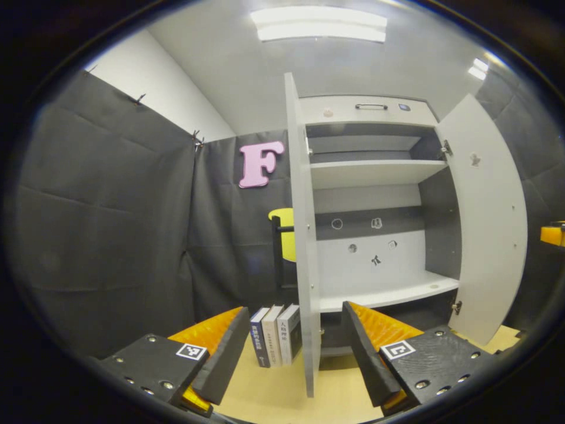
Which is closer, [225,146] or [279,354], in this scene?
[279,354]

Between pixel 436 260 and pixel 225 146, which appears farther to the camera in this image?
pixel 225 146

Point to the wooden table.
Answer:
[278,394]

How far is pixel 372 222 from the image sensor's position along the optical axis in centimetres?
78.4

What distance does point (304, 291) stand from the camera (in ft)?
0.755

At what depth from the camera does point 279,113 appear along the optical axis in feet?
7.561

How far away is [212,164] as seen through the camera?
1058 millimetres

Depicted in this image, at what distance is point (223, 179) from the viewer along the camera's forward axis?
1.040m

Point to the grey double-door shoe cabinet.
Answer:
(369, 109)

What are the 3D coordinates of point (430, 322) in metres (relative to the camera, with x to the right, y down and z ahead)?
(0.574, 0.497, 0.439)

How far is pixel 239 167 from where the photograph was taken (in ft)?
3.490

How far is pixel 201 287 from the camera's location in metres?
0.936

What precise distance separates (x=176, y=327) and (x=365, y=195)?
1352mm

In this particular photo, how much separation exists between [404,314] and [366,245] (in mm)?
417

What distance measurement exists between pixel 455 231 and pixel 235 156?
3.928 feet

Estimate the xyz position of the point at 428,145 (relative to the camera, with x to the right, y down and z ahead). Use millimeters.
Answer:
(618, -332, 577)

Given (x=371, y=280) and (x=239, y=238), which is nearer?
(x=371, y=280)

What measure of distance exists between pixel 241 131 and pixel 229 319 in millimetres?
3102

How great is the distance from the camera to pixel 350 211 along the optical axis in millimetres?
801
